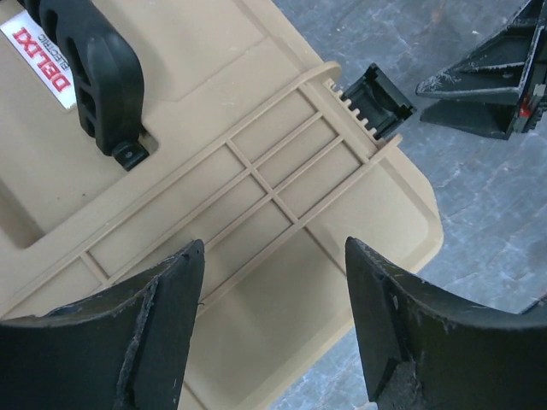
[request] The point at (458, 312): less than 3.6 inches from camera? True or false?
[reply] true
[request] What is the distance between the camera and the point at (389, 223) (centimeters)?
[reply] about 16.6 centimeters
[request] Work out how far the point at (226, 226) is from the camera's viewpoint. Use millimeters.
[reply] about 157 millimeters
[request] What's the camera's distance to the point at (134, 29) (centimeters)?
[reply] about 16.8 centimeters
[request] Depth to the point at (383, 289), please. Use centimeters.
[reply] about 9.7 centimeters
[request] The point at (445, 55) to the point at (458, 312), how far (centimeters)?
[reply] about 45.6 centimeters
